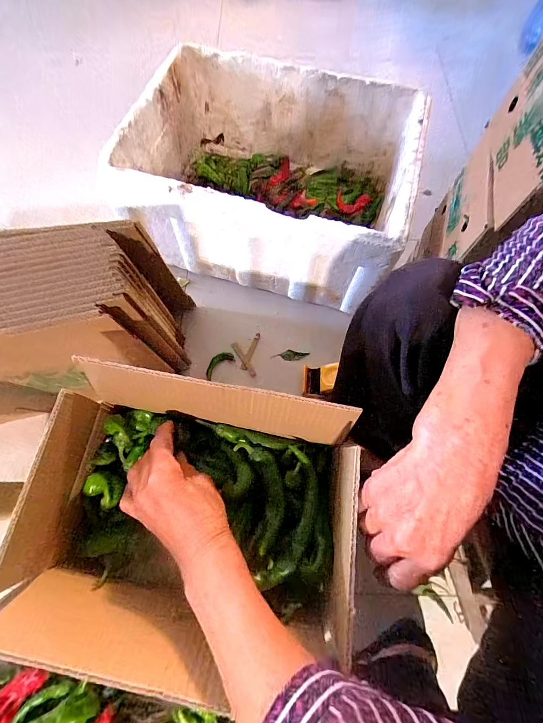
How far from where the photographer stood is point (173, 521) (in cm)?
28.3

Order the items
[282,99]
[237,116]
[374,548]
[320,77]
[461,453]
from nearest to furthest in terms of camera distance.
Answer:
1. [461,453]
2. [374,548]
3. [320,77]
4. [282,99]
5. [237,116]

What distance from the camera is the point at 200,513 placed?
0.29 m

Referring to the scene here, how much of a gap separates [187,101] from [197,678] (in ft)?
3.08

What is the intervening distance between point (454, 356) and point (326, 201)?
60.5 centimetres

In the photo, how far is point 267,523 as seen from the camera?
34.8 cm

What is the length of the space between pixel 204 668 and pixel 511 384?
0.32 metres

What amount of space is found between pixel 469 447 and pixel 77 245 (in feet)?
1.41

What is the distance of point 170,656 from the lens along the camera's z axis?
26.1 cm

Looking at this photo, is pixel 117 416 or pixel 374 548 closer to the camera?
pixel 374 548

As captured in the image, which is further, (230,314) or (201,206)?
(230,314)

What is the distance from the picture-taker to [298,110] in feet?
2.09

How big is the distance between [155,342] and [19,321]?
0.19 meters

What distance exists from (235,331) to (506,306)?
0.54m

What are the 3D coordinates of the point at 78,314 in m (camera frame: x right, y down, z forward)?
(-0.199, -0.049, 0.338)

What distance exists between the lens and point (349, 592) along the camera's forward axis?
255 millimetres

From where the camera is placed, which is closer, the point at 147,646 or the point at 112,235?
the point at 147,646

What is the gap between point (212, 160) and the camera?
2.542 ft

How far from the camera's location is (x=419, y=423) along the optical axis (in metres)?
0.26

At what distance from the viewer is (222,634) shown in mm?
232

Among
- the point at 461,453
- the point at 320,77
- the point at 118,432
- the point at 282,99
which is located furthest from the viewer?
the point at 282,99

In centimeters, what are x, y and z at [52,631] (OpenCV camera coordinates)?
(-17.5, 21.6, 26.2)

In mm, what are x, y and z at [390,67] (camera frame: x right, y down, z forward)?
(252, -624, 696)
